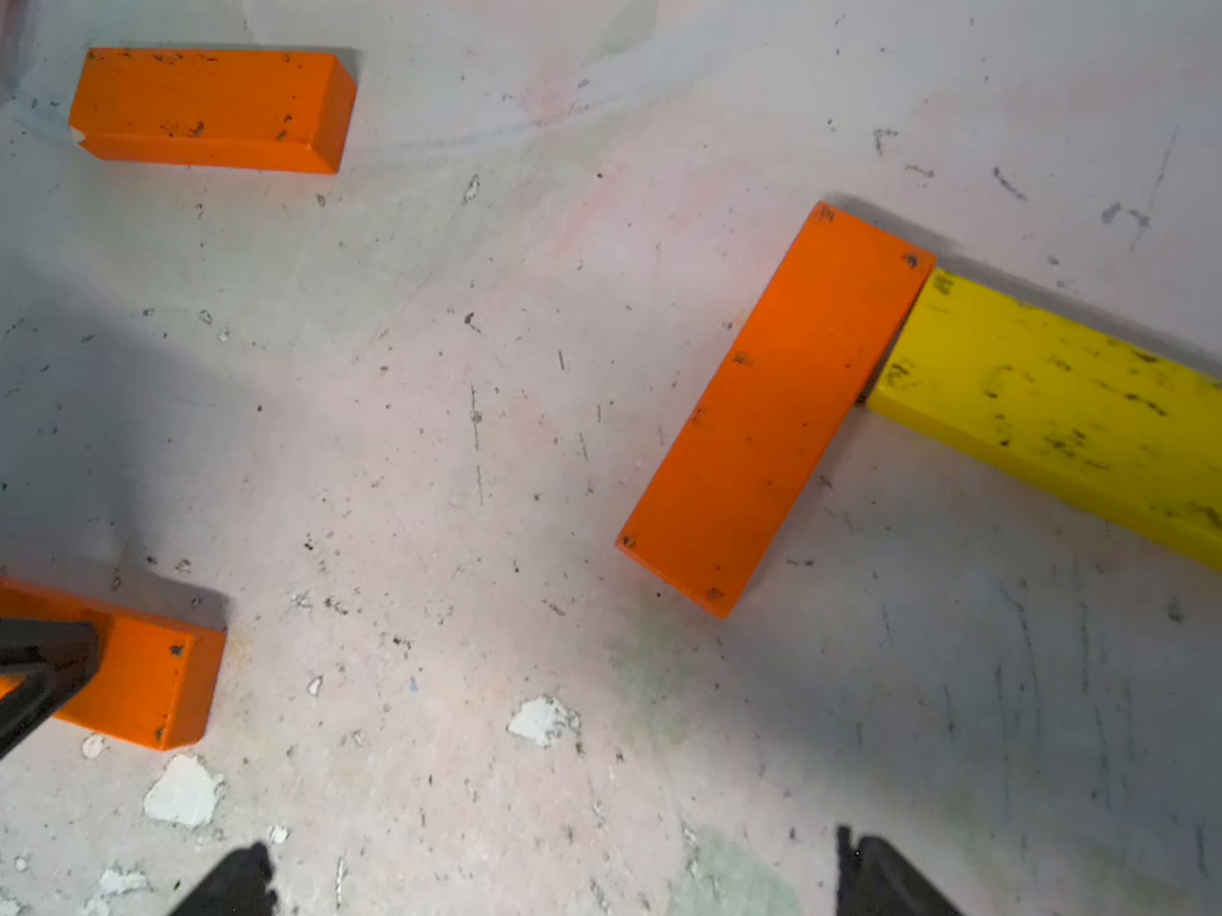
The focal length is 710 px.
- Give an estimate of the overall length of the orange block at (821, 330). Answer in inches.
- around 3.4 inches
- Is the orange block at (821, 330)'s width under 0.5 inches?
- no
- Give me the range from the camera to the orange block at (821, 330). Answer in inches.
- around 6.3 inches
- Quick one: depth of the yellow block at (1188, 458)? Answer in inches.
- around 5.5 inches
